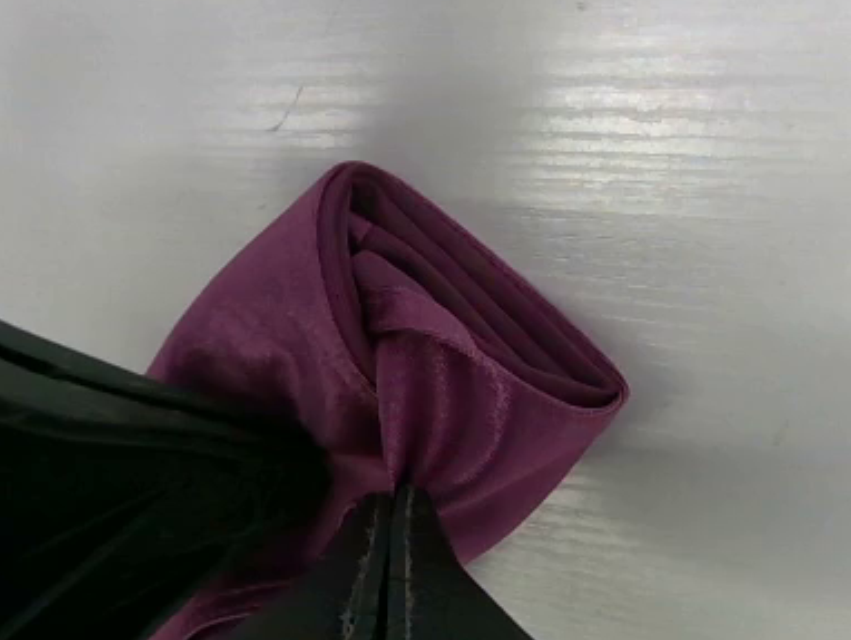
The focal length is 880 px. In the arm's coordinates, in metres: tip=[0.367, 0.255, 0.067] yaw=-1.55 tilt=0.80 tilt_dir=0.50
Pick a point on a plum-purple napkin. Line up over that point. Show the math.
Plum-purple napkin: at (448, 382)
Going straight down, the gripper lands at: (479, 462)
Offset right in the image ≈ 0.007 m (measured in the arm's xy plane; from this camera angle, the point appears left of the landing spot)
Offset up in the image ≈ 0.022 m
Image right, in the arm's axes = (cos(yaw), sin(yaw)) = (cos(-1.55), sin(-1.55)) = (0.021, -1.000)
Image up, in the arm's axes = (-sin(yaw), cos(yaw)) = (1.000, 0.021)
Move = offset right × image right + offset up × image up = 0.007 × (0.021, -1.000) + 0.022 × (1.000, 0.021) = (0.022, -0.007) m
New position = tip + move = (0.367, 0.255) + (0.022, -0.007) = (0.389, 0.248) m
Distance to move = √(0.022² + (-0.007)²) = 0.023 m
Lined up already (within 0.02 m)? 0.023 ≥ 0.02, so no
